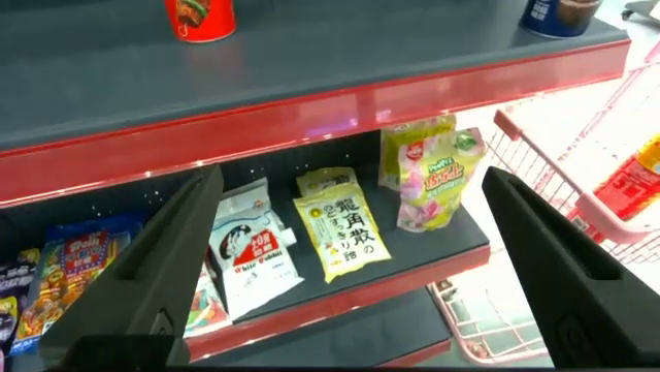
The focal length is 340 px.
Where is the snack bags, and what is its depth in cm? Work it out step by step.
Position in the image: (340, 233)
Endpoints: (311, 241), (372, 216)
Apparent size = √((372 − 311)² + (241 − 216)²) = 66 px
True size ≈ 13.0 cm
Depth = focal length × true size ÷ apparent size = 340 × 13.0 ÷ 66 = 67.0 cm
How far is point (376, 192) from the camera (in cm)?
74.4
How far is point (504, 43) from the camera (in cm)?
32.9
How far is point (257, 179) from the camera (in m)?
0.730
